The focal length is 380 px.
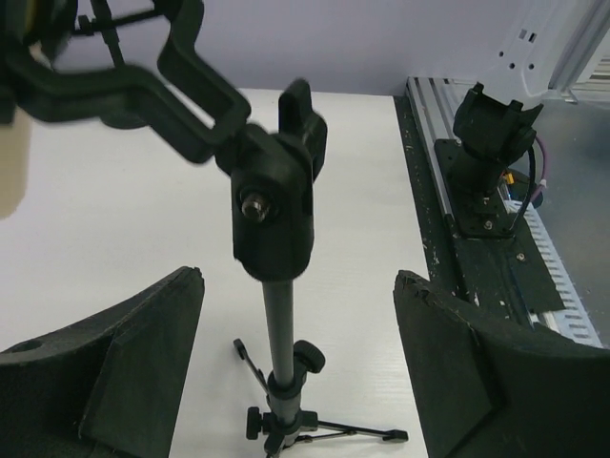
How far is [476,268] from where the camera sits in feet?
1.456

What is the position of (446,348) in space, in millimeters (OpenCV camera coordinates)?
(36, 30, 96)

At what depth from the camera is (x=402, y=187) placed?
21.06 inches

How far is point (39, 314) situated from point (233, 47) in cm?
55.8

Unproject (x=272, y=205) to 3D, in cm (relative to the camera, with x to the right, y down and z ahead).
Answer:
(-0.8, -0.6, 9.3)

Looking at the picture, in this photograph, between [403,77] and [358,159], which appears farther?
[403,77]

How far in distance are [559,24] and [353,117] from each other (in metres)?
0.336

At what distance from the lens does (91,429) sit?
71 mm

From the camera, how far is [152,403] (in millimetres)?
99

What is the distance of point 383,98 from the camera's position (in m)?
0.686

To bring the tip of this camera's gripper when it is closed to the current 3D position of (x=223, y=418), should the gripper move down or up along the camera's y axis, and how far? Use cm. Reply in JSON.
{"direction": "down", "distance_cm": 14.9}

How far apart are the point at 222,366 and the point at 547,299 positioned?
36.0 cm

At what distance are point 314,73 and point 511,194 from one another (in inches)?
17.09

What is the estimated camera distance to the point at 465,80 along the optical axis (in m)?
0.735

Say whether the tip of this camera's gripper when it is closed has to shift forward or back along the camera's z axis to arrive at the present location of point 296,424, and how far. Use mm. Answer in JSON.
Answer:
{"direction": "forward", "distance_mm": 101}

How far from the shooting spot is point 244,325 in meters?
0.390

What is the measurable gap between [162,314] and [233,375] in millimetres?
278

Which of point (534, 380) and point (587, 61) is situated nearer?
point (534, 380)

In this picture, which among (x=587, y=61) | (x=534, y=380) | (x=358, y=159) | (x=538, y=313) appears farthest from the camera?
(x=587, y=61)

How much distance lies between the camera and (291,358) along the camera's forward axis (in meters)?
0.181

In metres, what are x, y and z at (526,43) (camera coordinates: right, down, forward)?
(0.220, -0.186, 0.368)

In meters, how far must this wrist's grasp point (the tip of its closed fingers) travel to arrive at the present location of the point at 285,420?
0.135

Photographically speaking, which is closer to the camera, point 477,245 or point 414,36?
point 477,245

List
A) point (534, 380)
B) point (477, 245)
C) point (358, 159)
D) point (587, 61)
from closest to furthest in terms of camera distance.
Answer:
point (534, 380) → point (477, 245) → point (358, 159) → point (587, 61)

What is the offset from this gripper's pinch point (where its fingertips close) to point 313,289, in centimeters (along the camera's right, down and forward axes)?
(1.1, 4.7, 27.2)

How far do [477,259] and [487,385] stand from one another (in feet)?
1.363

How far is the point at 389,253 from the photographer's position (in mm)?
457
